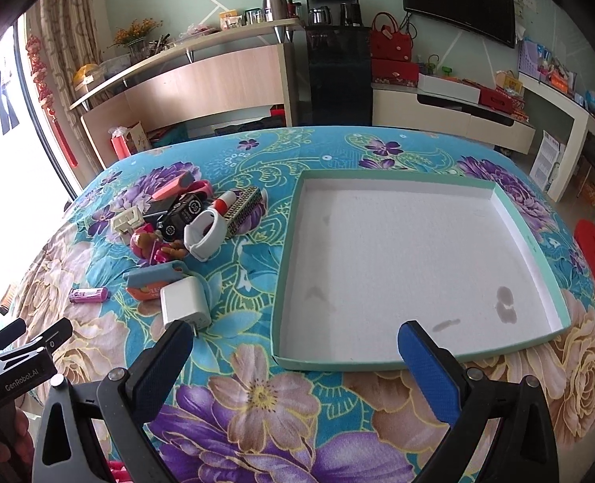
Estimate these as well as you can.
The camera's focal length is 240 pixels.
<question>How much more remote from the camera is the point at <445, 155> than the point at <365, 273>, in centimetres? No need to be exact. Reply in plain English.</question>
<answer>Relative to the point at <365, 273>, the point at <445, 155> is further back by 14 centimeters.</answer>
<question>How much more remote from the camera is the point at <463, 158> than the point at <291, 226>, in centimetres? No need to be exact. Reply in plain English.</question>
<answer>Relative to the point at <291, 226>, the point at <463, 158> is further back by 11 centimeters.</answer>
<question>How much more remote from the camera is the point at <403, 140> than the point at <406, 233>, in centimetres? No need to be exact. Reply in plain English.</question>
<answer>Relative to the point at <406, 233>, the point at <403, 140> is further back by 15 centimeters.</answer>
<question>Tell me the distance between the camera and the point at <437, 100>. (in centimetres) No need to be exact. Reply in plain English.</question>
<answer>Seen from the camera, the point at <437, 100> lies at a depth of 106 centimeters.</answer>
